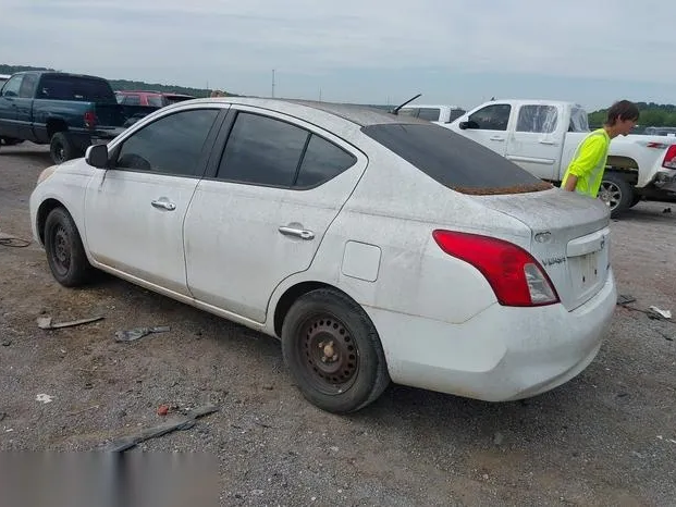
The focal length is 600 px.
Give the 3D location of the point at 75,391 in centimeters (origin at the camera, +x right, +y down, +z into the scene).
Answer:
(-149, 78, 339)

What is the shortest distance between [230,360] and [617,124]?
369 centimetres

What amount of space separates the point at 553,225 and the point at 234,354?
222 centimetres

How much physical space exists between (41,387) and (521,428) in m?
2.71

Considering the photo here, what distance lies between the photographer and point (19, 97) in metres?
12.7

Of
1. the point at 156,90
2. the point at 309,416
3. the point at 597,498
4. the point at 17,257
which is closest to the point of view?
the point at 597,498

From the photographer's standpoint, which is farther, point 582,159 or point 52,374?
point 582,159

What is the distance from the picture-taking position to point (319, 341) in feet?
10.7

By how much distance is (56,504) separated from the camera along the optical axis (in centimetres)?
249

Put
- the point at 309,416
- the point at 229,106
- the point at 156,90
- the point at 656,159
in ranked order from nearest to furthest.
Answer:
the point at 309,416 < the point at 229,106 < the point at 656,159 < the point at 156,90

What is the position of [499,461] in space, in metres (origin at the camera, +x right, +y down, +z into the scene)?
(0.80, 1.04, 2.96)

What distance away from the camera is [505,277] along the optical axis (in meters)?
2.64

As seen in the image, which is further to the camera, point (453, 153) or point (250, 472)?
point (453, 153)

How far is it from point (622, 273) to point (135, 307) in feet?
16.7

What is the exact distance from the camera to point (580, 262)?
3.02m

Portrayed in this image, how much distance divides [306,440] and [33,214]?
3517 millimetres

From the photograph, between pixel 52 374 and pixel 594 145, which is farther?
pixel 594 145

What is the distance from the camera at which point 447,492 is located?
2.69 m

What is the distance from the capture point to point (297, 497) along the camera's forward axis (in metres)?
2.59

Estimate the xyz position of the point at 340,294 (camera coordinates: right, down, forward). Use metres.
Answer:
(0.01, 0.21, 3.10)

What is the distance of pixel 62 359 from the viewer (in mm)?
3773

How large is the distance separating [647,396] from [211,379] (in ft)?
8.87

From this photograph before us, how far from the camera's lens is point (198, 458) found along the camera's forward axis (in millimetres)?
2838
